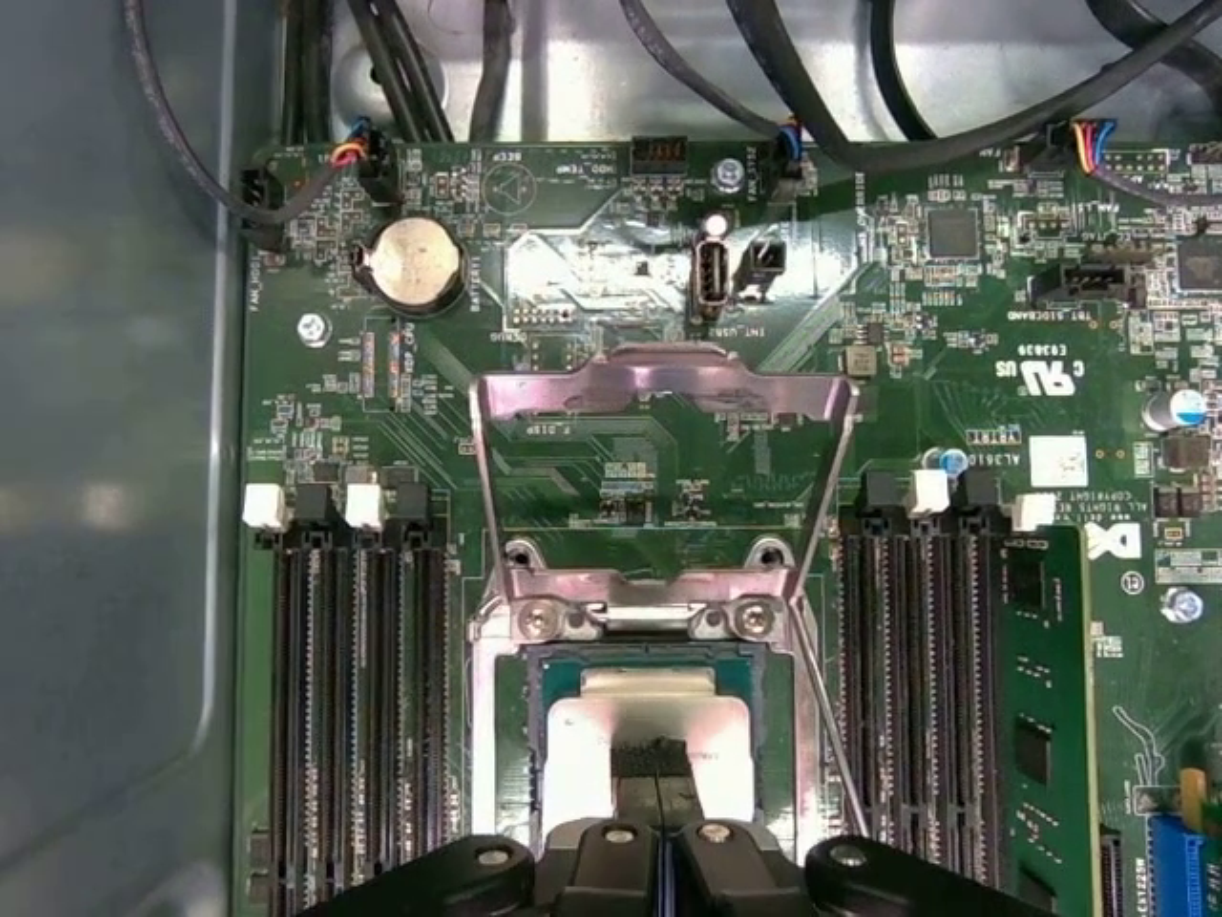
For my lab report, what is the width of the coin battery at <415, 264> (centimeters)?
Around 2.3 cm, I'd say.
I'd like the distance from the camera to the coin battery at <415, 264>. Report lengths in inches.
I'd say 6.6 in.
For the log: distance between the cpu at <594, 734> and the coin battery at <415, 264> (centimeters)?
That's roughly 10.8 cm.
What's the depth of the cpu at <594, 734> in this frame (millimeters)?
It's about 159 mm away.
